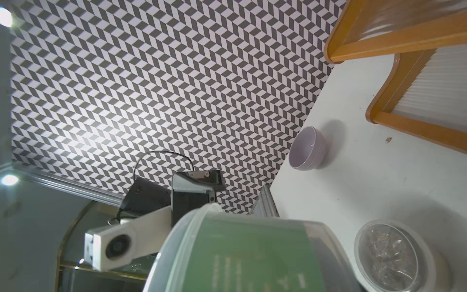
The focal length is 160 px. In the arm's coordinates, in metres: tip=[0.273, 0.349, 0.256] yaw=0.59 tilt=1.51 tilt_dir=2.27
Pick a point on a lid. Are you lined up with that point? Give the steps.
Lid: pixel (388, 251)
Going straight down, the gripper lands: below the picture
Offset right in the picture ≈ -0.009 m
Offset up in the picture ≈ 0.048 m
Picture right, in the arm's axes = (cos(yaw), sin(yaw)) = (cos(0.59), sin(0.59)) = (0.831, 0.556)
Picture up, in the arm's axes = (-sin(yaw), cos(yaw)) = (-0.556, 0.831)
Move = offset right × picture right + offset up × picture up = -0.009 × (0.831, 0.556) + 0.048 × (-0.556, 0.831) = (-0.034, 0.035) m
Target = tip + move = (0.273, 0.349) + (-0.034, 0.035) = (0.239, 0.384) m
Length of the move = √((-0.034)² + 0.035²) = 0.049 m
Lined up (within 0.02 m)? 0.049 ≥ 0.02, so no
